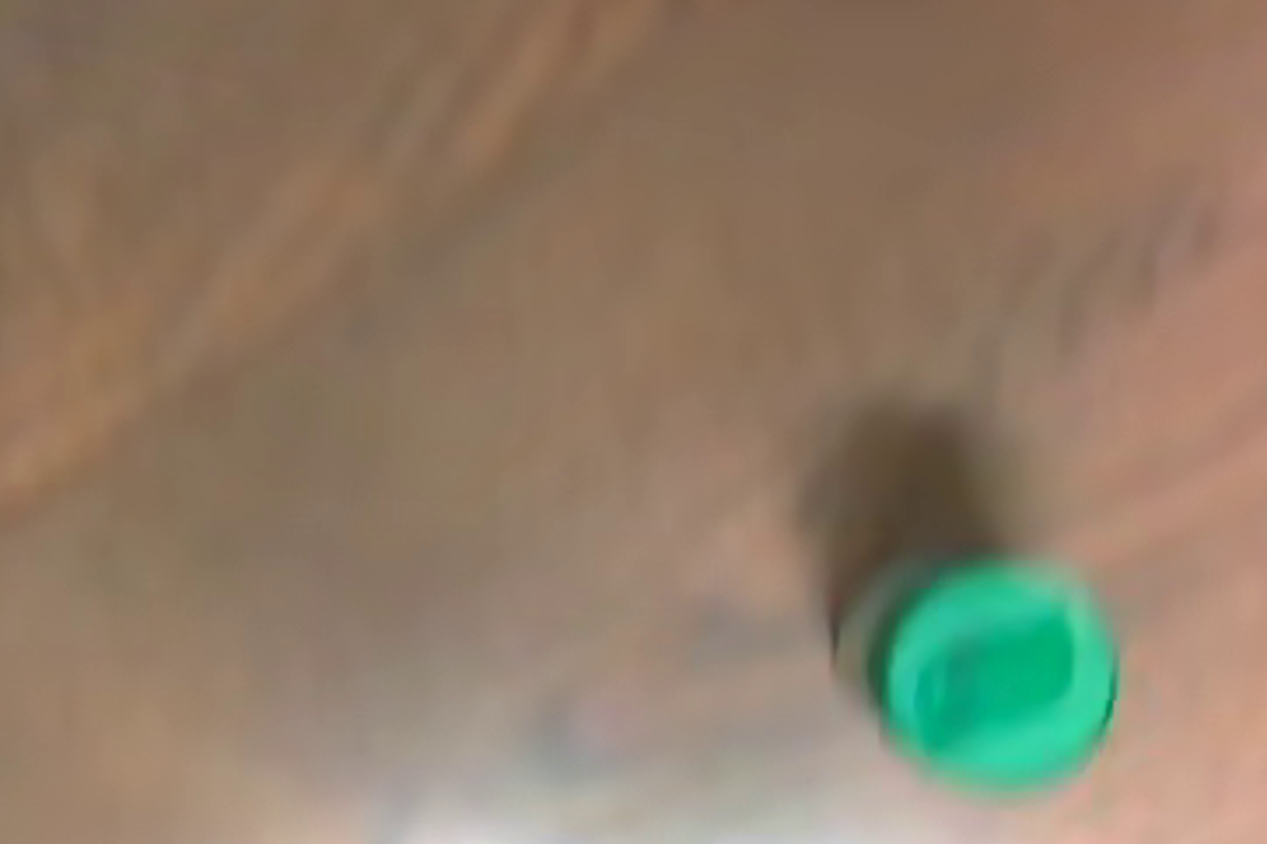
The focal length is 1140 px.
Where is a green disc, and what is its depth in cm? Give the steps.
Pixel: (992, 653)
Endpoints: (873, 675), (1118, 675)
Size in pixels = 1118 - 873 = 245 px
Actual size ~ 6.8 cm
Depth = focal length * actual size / size in pixels = 1140 * 6.8 / 245 = 31.6 cm
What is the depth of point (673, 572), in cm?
42.2
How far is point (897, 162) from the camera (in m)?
0.401
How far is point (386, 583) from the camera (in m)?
0.440
